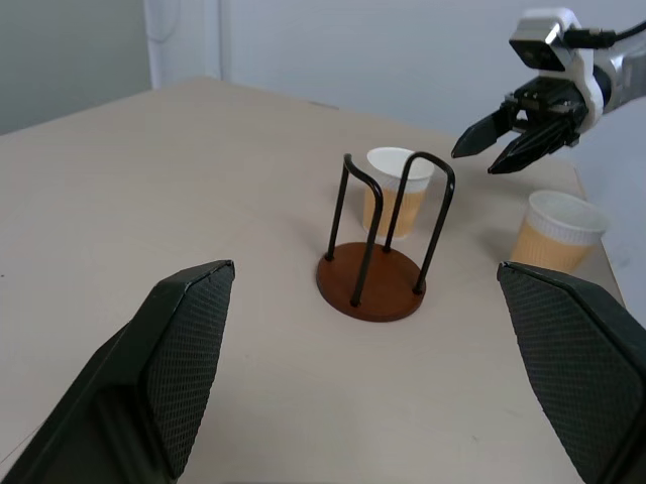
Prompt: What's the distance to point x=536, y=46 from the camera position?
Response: It's roughly 33.1 centimeters from the lens.

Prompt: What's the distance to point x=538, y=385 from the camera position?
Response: It's roughly 8.5 centimeters from the lens.

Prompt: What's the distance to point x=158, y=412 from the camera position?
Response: It's roughly 6.3 centimeters from the lens.

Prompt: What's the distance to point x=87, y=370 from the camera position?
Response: It's roughly 6.1 centimeters from the lens.

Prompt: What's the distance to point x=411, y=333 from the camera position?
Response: It's roughly 33.2 centimeters from the lens.

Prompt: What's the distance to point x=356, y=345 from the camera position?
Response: It's roughly 31.7 centimeters from the lens.

